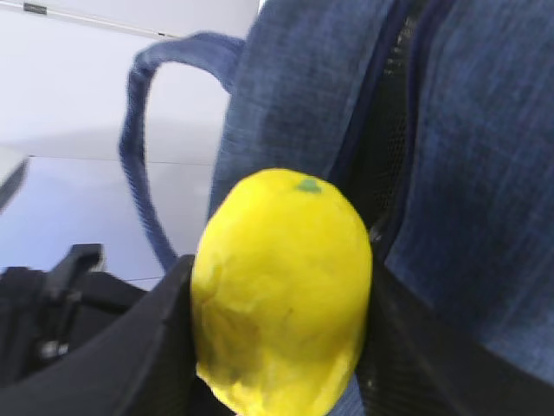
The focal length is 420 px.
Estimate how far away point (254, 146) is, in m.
0.138
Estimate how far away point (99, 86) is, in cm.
101.4
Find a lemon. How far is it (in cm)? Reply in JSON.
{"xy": [280, 282], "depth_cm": 9.1}
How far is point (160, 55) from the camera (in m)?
0.147
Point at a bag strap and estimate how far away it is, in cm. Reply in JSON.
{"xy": [212, 52], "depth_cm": 14.4}
